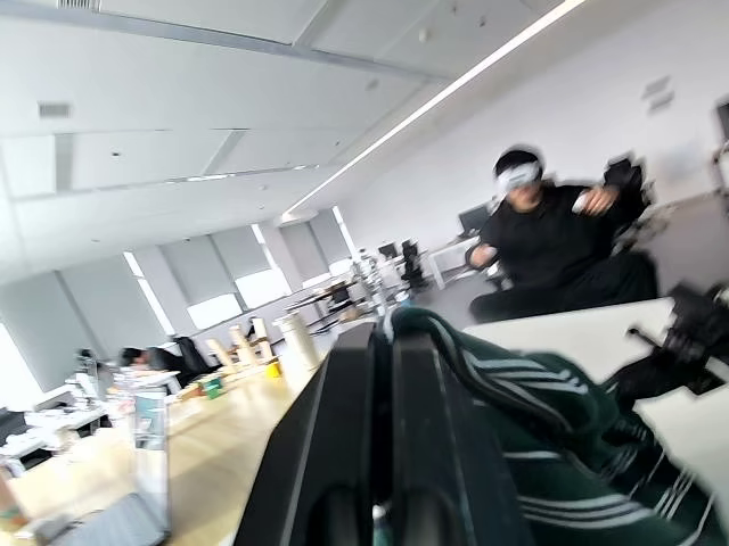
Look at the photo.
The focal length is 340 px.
- Camera-to-spot at 551,259 range? Give it in m. Digits only.
= 1.32
- I'd like the distance from the camera to the spot at 207,486. Give it in m. Digits only.
= 0.61
- distance from camera to the spot at 103,452? Give it in m. Digits only.
= 1.09
- How far does the camera sit from the spot at 629,518? Give it in m. Digits only.
= 0.09
- depth from camera for the spot at 101,491
Give it in m. Digits only.
= 0.76
- Estimate depth: the spot at 19,58. Give it in m. Digits only.
= 1.68
- For this image, is the spot at 221,447 less than 0.54 m away from the camera? Write 1 for yes and 0 for no.
= 0
